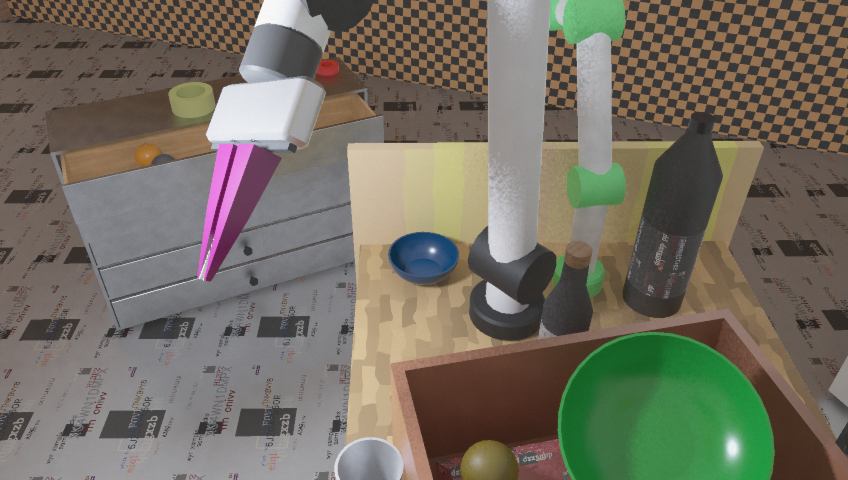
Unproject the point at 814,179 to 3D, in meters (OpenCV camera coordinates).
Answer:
(1.543, -0.239, 2.785)

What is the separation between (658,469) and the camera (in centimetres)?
70.4

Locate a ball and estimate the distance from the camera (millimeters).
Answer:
(489, 462), 666 millimeters

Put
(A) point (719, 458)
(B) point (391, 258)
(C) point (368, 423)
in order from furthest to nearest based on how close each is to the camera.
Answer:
(B) point (391, 258), (C) point (368, 423), (A) point (719, 458)

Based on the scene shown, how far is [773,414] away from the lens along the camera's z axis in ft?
2.44

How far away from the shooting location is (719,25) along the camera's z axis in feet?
9.17

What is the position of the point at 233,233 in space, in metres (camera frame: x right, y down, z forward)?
(-0.164, -0.006, 0.606)

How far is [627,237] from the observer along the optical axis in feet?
3.88

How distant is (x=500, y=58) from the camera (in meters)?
0.75

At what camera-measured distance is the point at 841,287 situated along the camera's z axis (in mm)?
2291

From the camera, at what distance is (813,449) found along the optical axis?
690 millimetres

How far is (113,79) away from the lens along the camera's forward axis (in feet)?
11.22

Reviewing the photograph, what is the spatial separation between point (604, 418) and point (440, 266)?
453 mm

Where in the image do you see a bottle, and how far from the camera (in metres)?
(674, 221), 0.939 metres

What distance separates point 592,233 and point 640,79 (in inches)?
88.06

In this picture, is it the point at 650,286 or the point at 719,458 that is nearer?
the point at 719,458

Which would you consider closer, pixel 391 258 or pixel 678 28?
pixel 391 258

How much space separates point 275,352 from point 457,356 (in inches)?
54.68

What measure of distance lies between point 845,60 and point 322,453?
95.87 inches
